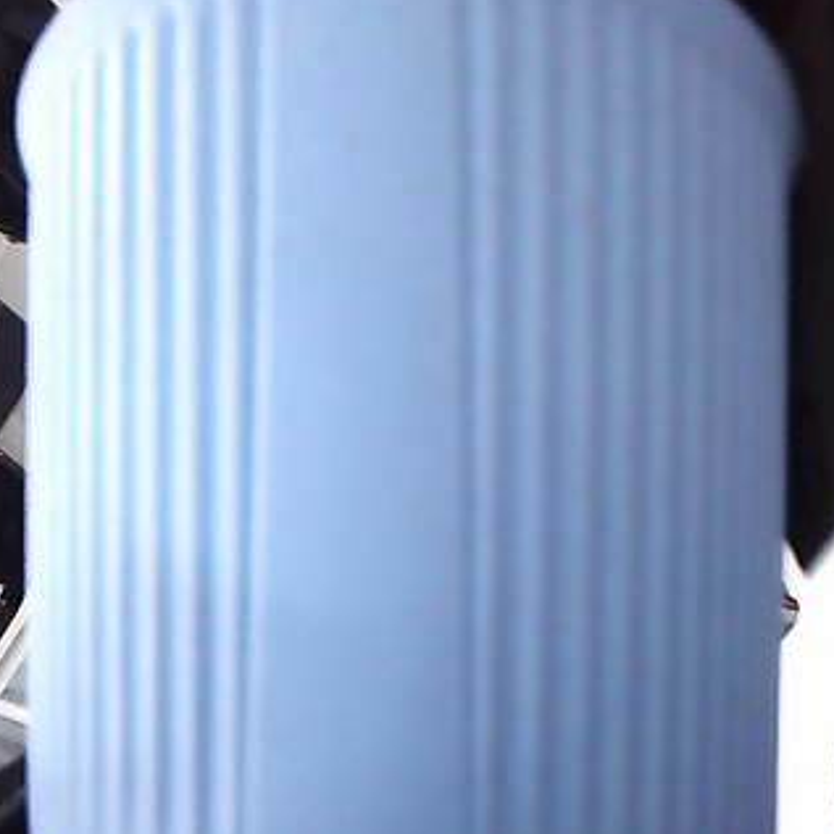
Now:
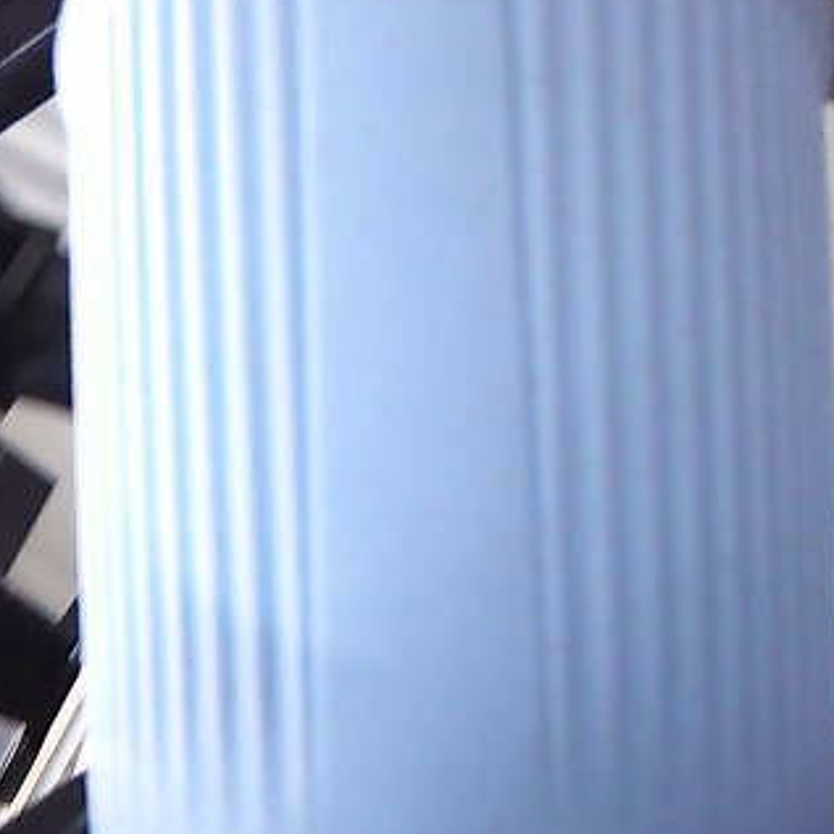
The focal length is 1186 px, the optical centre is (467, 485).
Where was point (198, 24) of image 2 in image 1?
moved
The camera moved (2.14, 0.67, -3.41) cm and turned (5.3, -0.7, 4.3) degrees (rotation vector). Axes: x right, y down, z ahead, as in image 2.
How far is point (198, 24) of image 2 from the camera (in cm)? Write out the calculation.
In image 1: it moved, so can't triangulate
Estimated depth ≈ 7.9 cm
